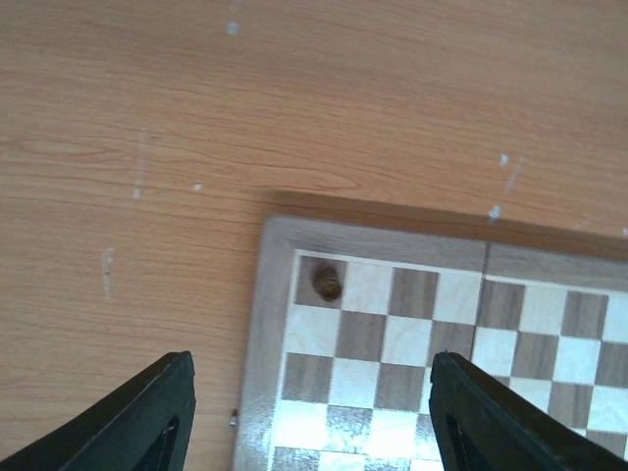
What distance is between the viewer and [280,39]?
25.4 centimetres

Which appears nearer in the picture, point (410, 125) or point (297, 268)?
point (297, 268)

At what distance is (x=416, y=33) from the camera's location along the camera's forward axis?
10.24 inches

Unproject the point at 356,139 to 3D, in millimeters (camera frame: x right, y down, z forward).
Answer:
(32, -66, 261)

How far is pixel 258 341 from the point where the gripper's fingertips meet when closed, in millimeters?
150

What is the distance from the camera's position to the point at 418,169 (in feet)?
0.868

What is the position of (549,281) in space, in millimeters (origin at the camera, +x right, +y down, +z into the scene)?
(156, 28, 248)

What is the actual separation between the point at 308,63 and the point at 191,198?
12.0 centimetres

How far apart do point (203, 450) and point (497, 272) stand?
232 mm

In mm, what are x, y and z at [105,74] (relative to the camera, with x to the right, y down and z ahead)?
(-134, -107, 248)

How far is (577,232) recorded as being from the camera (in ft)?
0.899

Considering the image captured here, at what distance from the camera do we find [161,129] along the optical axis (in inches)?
9.93

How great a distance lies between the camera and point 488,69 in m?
0.264

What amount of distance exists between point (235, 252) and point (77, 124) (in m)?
0.133

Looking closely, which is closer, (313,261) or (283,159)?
(313,261)

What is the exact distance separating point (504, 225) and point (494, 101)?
0.087 m

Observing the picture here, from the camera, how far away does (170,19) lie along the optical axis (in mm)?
249

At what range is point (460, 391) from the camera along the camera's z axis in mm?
76

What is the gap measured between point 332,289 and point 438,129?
14.0cm

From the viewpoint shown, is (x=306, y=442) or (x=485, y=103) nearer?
(x=306, y=442)

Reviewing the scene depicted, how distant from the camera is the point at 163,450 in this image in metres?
0.080

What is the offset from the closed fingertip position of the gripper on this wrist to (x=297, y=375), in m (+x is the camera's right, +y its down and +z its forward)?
(-0.009, 0.052, 0.145)

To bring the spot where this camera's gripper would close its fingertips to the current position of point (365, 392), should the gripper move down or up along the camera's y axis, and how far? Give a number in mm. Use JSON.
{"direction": "down", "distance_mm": 64}

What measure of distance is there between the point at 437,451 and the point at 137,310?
218mm

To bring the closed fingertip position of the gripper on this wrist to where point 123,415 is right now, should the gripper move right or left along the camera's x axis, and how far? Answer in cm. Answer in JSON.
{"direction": "left", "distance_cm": 3.2}
